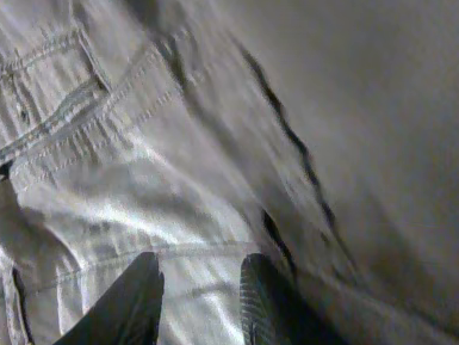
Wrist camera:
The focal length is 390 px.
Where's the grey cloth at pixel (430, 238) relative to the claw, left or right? To line up with the grey cloth at pixel (430, 238), the gripper must shift right.
